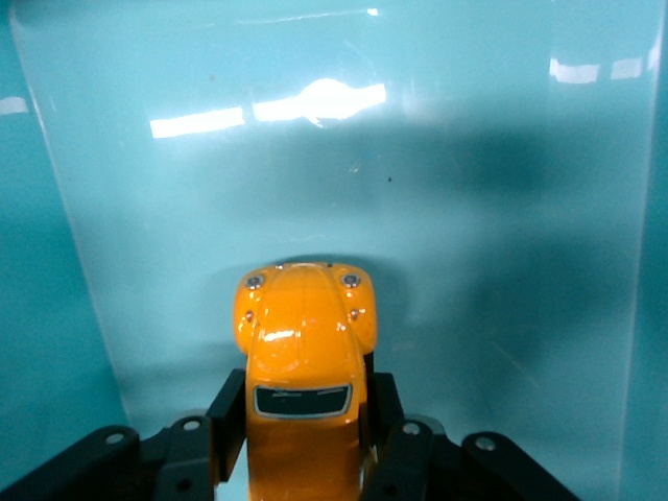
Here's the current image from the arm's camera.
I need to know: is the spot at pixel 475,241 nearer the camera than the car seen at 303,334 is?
No.
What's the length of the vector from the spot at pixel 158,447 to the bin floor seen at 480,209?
Roughly 13.3 cm.
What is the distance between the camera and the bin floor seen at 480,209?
Roughly 15.3 cm.
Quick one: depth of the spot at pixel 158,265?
Roughly 16.9 cm.
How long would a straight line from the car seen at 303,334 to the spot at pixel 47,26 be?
Roughly 14.4 cm.
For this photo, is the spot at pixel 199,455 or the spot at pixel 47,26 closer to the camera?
The spot at pixel 199,455.
